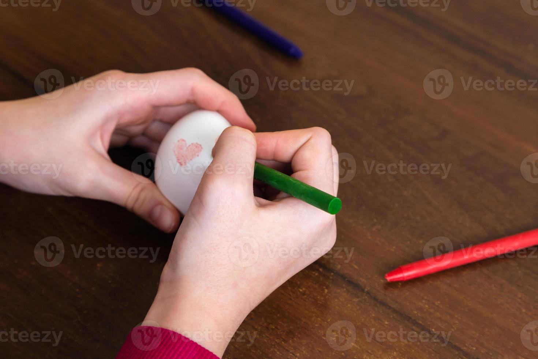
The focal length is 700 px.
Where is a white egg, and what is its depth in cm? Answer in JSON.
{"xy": [187, 155], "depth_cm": 37.5}
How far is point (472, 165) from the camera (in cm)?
41.7
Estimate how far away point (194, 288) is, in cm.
32.7
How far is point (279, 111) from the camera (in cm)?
43.7
